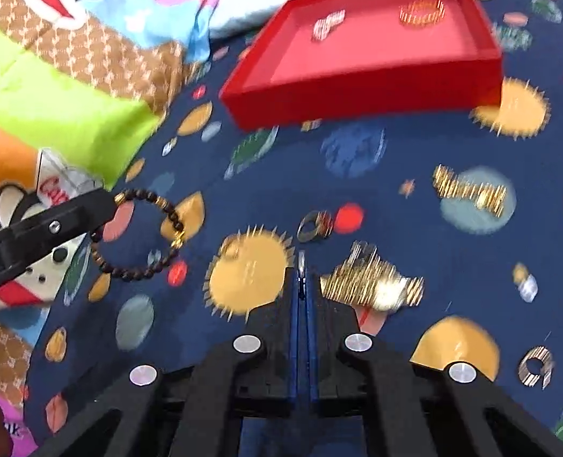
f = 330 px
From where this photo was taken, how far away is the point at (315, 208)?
0.235 metres
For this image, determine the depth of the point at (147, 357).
0.226 metres
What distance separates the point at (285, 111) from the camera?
0.278 metres
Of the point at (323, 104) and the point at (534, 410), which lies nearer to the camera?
The point at (534, 410)
